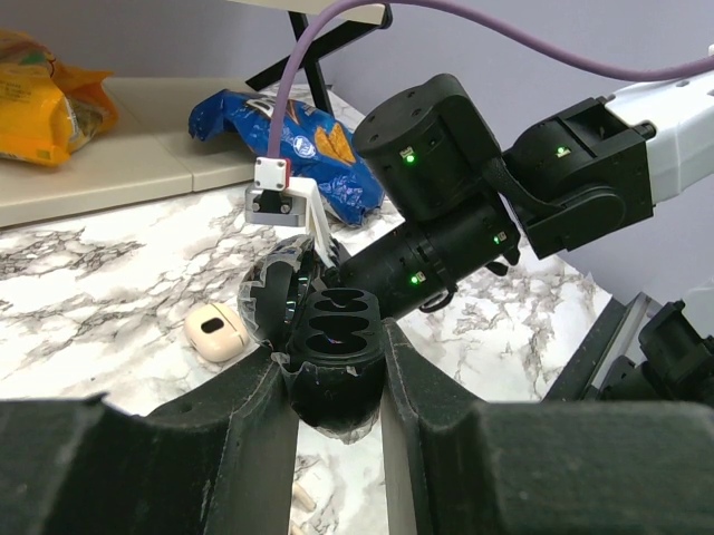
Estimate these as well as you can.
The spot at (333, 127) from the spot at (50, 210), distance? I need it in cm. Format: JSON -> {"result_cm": 35.2}
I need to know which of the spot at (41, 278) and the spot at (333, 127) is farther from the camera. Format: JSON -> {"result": "spot at (333, 127)"}
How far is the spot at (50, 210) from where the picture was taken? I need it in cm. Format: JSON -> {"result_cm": 40.4}
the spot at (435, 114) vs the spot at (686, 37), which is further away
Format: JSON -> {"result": "spot at (686, 37)"}
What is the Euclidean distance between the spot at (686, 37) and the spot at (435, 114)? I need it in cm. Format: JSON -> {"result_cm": 57.1}
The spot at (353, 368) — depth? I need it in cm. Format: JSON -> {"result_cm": 9.6}
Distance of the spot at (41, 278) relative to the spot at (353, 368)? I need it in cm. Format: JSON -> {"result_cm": 38.1}
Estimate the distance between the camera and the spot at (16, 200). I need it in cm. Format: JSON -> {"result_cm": 38.1}
